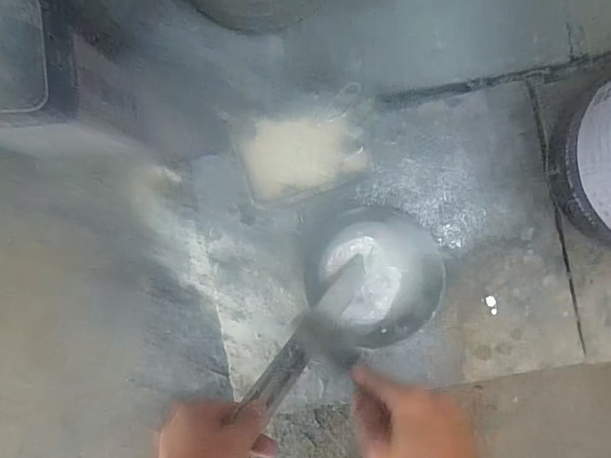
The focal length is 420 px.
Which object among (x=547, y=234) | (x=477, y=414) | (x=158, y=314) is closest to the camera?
(x=547, y=234)

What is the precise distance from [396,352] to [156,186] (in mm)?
461

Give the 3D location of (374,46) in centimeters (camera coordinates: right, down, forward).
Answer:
(10.1, -26.5, 60.5)

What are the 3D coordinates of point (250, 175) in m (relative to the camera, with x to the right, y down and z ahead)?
(-0.066, -0.064, 0.508)

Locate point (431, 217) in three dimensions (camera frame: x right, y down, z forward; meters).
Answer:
(0.174, -0.016, 0.571)

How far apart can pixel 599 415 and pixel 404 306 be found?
0.353 meters

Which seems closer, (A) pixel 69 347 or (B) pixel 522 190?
(B) pixel 522 190

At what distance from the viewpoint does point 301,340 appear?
445 mm

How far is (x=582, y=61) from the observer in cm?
55.8

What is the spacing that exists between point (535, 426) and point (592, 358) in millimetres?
142

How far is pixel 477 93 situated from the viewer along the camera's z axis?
0.576 m

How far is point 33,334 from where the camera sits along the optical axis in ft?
2.385

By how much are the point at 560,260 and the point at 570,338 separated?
4.16 inches

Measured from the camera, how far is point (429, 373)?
0.574 meters

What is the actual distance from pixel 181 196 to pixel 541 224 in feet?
1.772

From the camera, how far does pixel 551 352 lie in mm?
555

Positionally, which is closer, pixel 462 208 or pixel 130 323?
pixel 462 208

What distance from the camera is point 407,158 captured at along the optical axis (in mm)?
583

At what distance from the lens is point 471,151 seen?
570mm

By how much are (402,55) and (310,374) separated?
476 mm

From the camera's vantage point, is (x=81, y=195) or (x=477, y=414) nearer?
(x=477, y=414)

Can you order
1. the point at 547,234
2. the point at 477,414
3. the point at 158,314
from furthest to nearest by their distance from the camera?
the point at 158,314
the point at 477,414
the point at 547,234

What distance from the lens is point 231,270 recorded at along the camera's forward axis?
0.615 m
